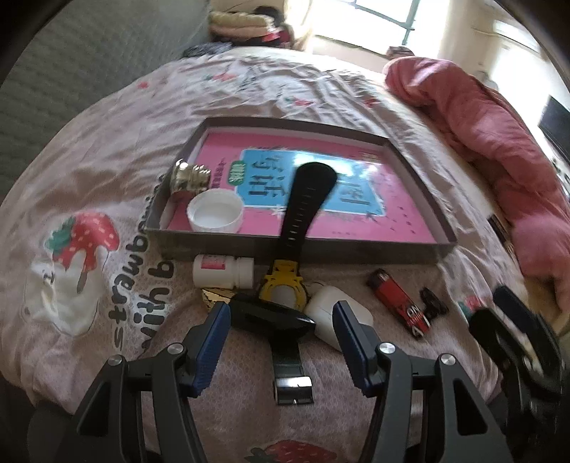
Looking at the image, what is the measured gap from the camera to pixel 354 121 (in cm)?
39.6

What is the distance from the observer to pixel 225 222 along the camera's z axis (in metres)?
0.178

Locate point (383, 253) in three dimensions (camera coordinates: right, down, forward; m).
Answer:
(0.089, 0.003, 0.180)

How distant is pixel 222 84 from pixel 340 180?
1.455 ft

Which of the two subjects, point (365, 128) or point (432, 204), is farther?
point (365, 128)

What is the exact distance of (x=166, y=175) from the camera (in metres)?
0.180

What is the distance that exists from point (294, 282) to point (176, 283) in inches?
3.81

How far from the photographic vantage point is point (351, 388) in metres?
0.134

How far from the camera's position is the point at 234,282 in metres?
0.161

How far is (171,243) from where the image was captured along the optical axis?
15.7cm

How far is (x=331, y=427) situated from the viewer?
119 mm

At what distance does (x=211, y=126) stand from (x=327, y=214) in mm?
226

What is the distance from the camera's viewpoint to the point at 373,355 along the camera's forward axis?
7.1 cm

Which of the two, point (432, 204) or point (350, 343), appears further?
point (432, 204)

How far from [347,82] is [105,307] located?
890 millimetres

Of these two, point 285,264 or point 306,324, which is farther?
point 285,264

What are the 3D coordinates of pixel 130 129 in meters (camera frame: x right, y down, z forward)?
(-0.272, -0.214, 0.275)

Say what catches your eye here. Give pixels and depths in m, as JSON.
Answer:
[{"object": "white pill bottle", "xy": [222, 270], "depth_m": 0.157}, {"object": "small black clip", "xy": [433, 306], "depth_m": 0.176}, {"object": "grey box", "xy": [368, 251], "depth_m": 0.176}, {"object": "white earbud case", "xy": [322, 308], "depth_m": 0.158}, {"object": "yellow bezel", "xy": [283, 280], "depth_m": 0.170}, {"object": "red lighter", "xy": [399, 302], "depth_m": 0.175}]
